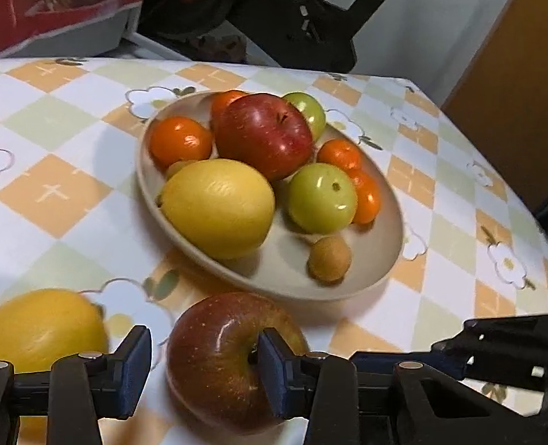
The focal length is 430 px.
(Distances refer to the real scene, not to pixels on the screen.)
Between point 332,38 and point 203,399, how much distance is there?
45.98 inches

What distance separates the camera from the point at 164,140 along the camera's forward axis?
269 millimetres

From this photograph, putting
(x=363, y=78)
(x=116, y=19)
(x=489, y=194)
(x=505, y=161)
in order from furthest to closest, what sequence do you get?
(x=116, y=19) > (x=505, y=161) > (x=363, y=78) > (x=489, y=194)

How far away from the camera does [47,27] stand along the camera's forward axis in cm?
85.7

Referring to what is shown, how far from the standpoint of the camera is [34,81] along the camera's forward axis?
31.1 cm

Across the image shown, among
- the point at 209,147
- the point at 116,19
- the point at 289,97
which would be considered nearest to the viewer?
the point at 209,147

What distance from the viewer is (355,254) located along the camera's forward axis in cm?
30.5

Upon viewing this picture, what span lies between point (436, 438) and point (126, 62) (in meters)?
0.407

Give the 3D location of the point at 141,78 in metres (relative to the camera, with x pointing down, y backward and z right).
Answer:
(-0.133, -0.366, -0.118)

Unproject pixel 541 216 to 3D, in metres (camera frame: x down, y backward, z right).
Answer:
(-0.019, -0.858, 0.628)

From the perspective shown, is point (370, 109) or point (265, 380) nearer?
point (265, 380)

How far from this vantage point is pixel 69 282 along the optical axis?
0.212m

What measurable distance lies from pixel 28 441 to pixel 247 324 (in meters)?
0.111

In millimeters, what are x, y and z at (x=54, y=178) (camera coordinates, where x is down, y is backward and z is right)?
(-30, -254, -142)

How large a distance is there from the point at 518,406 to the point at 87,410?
1.076 ft

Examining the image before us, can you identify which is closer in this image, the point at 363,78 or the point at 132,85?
the point at 132,85

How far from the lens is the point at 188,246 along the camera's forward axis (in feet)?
0.737

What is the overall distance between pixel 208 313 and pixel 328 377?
74 millimetres

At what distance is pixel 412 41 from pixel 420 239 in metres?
1.197

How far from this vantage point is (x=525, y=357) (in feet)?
0.562

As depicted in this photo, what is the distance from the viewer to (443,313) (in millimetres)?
308

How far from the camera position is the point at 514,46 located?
0.704 m
